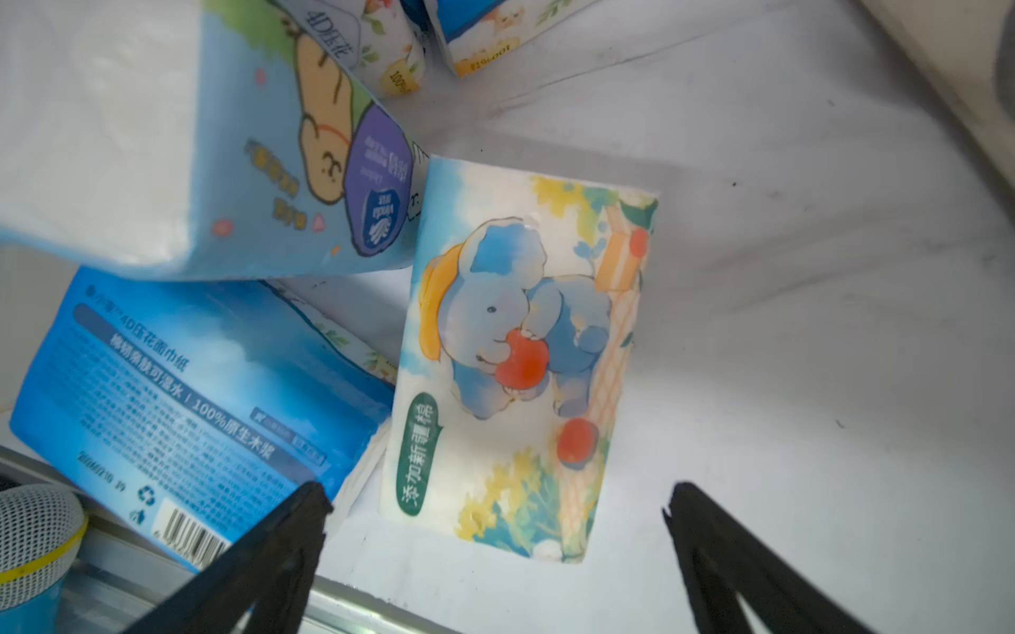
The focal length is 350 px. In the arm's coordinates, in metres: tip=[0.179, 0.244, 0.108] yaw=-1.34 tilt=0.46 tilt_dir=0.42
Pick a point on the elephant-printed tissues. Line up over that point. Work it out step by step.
Elephant-printed tissues: pixel (522, 357)
Spot straight below the gripper: (507, 447)
Error right in the picture ≈ 0.004 m
Error up in the picture ≈ 0.032 m
Picture right, in the arm's axes = (cos(yaw), sin(yaw)) = (cos(-1.34), sin(-1.34)) = (0.229, -0.973)
Picture up, in the arm's axes = (-sin(yaw), cos(yaw)) = (0.973, 0.229)
Move = error right · picture right + error up · picture up = 0.004 · (0.229, -0.973) + 0.032 · (0.973, 0.229) = (0.032, 0.003) m
New position = tip + move = (0.179, 0.244) + (0.032, 0.003) = (0.211, 0.247) m
Distance to move = √(0.032² + 0.003²) = 0.032 m
Lined up already (within 0.02 m)? 0.032 ≥ 0.02, so no
